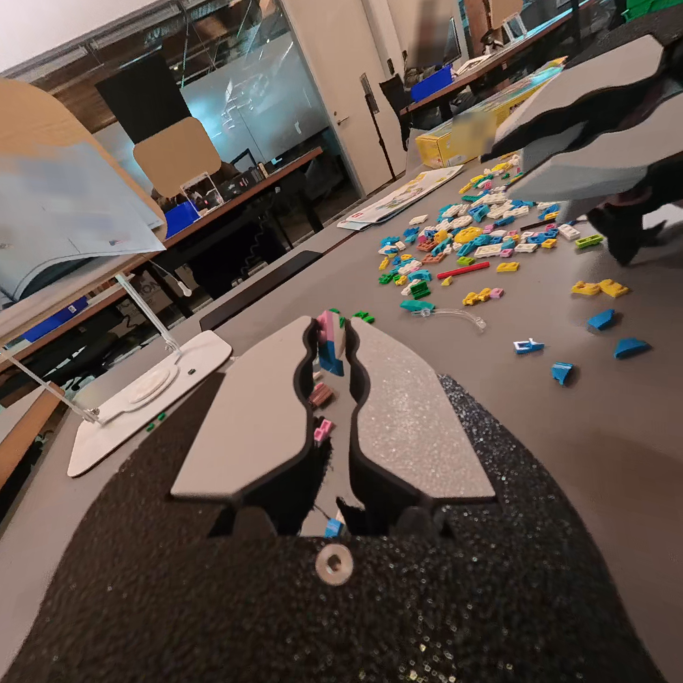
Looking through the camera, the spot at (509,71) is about 218.6 centimeters away.
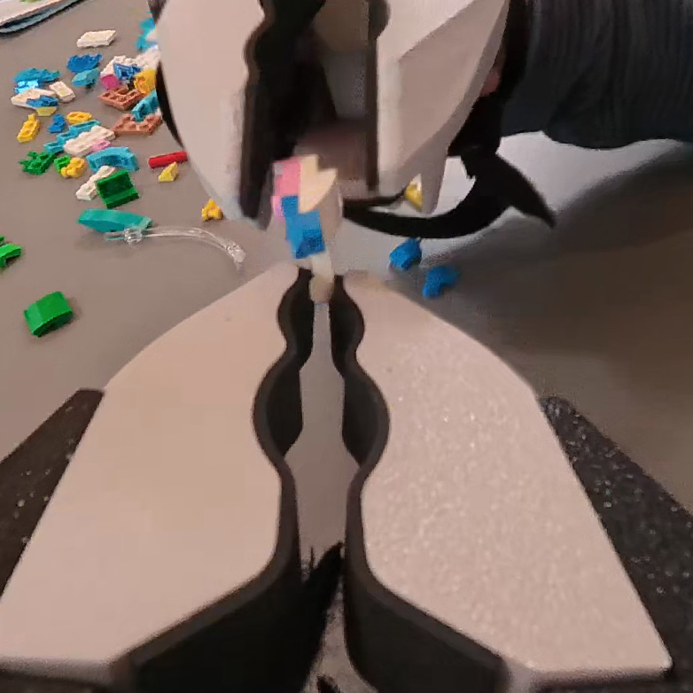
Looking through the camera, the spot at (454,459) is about 8.7 centimeters away.
